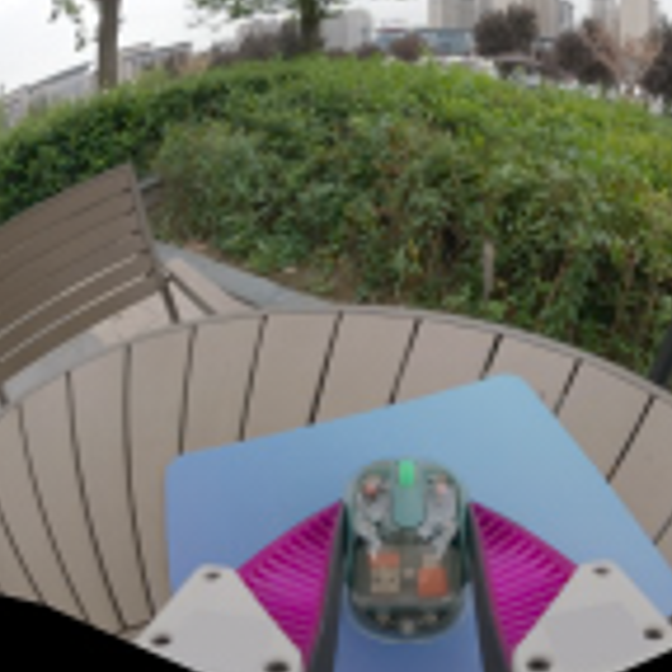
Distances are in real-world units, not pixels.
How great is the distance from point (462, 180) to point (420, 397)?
4.600 feet

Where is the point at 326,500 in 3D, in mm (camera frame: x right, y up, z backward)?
(-8, -92, -220)

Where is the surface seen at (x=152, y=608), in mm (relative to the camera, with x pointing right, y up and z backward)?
(-110, -145, -171)

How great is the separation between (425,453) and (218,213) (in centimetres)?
220.8

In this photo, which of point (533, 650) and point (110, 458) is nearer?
point (533, 650)

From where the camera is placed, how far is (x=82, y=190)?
2.214 feet

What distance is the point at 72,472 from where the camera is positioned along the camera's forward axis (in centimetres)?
24.9

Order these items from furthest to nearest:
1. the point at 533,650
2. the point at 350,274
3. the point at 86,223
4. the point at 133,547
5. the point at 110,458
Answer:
the point at 350,274
the point at 86,223
the point at 110,458
the point at 133,547
the point at 533,650

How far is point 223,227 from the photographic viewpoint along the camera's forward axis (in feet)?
7.158

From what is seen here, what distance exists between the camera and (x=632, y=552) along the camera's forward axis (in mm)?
158

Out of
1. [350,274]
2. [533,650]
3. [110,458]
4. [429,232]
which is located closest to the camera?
[533,650]

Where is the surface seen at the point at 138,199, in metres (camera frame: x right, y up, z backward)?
(-0.422, 0.280, -0.751)

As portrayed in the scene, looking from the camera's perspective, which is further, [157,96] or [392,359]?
[157,96]

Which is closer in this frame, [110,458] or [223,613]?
[223,613]

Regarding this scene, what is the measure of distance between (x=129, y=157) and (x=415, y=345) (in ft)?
10.652

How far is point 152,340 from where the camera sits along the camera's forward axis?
0.369 meters

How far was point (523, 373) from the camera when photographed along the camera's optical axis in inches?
11.35

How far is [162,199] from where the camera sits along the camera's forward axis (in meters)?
2.462

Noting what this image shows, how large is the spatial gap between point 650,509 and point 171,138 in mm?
2774

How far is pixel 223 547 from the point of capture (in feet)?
0.652

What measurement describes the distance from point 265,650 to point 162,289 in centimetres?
84.5

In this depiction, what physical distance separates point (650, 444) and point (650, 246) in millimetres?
1098

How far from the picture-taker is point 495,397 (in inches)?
10.56
